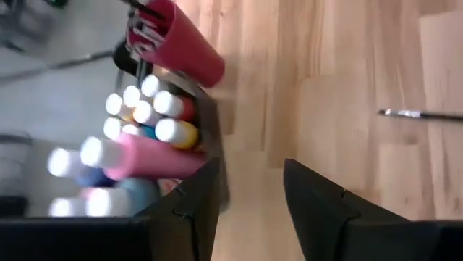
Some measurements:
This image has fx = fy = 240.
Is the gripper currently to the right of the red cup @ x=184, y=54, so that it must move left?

yep

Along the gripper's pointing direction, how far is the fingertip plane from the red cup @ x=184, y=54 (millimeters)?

205 mm

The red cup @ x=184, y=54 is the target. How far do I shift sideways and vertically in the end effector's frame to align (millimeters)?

left by 71 mm, up by 48 mm

